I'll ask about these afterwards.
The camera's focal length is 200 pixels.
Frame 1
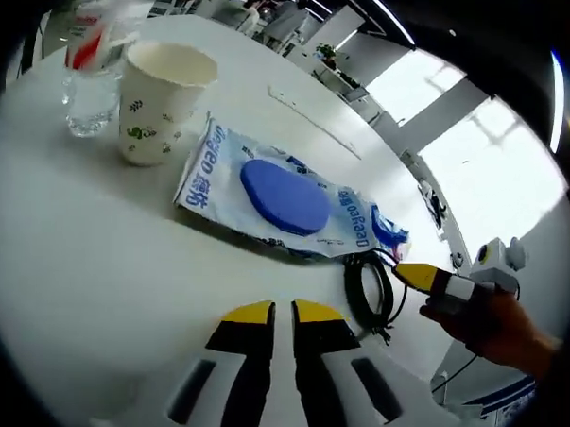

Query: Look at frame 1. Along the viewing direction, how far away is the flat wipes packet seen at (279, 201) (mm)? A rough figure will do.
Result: 181 mm
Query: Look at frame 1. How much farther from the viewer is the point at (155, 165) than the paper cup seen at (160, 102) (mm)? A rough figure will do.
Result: 52 mm
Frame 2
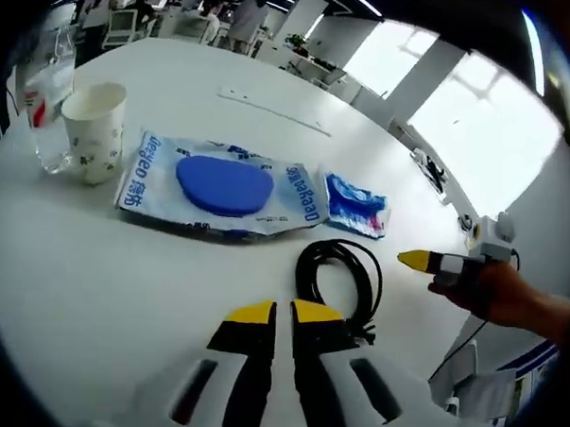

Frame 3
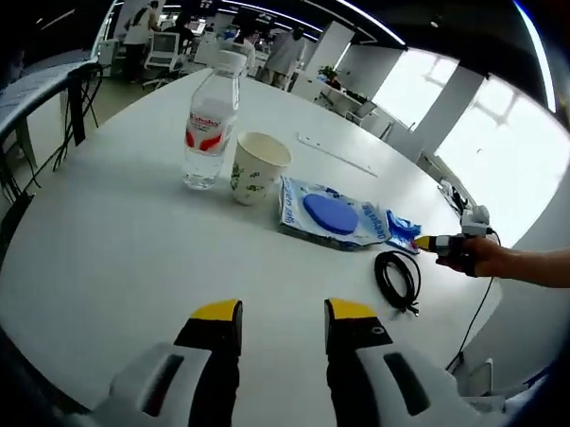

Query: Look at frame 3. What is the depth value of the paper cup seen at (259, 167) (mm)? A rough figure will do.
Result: 219 mm
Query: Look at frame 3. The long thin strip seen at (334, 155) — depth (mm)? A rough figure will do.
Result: 533 mm
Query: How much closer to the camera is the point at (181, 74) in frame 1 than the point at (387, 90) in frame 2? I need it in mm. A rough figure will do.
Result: 2511 mm
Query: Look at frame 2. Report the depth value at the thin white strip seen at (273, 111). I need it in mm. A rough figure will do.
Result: 391 mm
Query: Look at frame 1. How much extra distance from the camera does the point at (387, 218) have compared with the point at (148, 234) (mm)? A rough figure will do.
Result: 277 mm
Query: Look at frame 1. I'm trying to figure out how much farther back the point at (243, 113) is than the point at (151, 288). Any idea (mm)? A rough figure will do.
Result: 151 mm
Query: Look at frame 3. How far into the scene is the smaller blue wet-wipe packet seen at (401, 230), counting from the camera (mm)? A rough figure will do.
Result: 384 mm
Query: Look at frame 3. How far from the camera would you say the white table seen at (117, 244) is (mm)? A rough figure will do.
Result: 155 mm
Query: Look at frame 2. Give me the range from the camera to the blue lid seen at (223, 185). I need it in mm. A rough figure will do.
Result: 193 mm
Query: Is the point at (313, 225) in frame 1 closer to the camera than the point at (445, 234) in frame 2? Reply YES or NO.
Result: YES
